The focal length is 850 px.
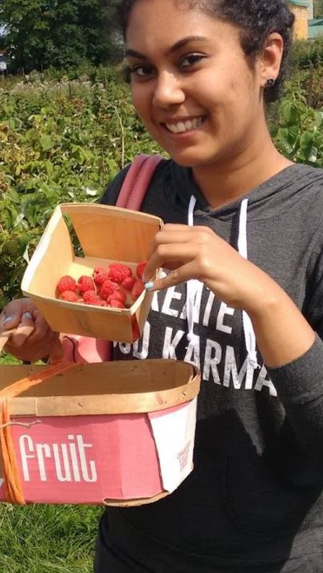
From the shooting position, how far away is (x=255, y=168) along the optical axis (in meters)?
1.39

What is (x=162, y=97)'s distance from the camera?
48.9 inches

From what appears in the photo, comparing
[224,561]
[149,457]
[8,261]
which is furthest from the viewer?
[8,261]

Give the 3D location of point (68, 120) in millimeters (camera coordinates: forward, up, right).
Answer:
(8832, 1751, -972)

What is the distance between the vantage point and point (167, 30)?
4.15ft

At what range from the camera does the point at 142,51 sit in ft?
4.23

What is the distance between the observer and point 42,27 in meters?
39.4

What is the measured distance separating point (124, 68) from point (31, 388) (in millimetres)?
604

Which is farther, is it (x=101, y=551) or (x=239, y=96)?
(x=101, y=551)

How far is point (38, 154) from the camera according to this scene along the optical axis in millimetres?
5413

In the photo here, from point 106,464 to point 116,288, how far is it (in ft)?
1.05

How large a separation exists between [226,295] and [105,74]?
2494 cm

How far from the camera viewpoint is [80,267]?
162 cm

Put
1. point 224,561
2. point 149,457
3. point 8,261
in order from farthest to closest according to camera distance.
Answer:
point 8,261, point 224,561, point 149,457

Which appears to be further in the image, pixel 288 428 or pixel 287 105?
pixel 287 105

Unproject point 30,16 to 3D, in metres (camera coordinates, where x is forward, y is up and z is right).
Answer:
(39.71, 12.85, -6.23)

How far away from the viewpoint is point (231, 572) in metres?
1.37

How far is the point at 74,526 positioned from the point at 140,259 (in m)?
2.05

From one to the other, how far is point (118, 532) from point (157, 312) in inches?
16.4

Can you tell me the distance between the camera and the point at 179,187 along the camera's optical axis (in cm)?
150

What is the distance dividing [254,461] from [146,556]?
28cm

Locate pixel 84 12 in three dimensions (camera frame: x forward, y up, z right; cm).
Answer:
(3926, 1283, -360)

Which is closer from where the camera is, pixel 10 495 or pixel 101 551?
pixel 10 495
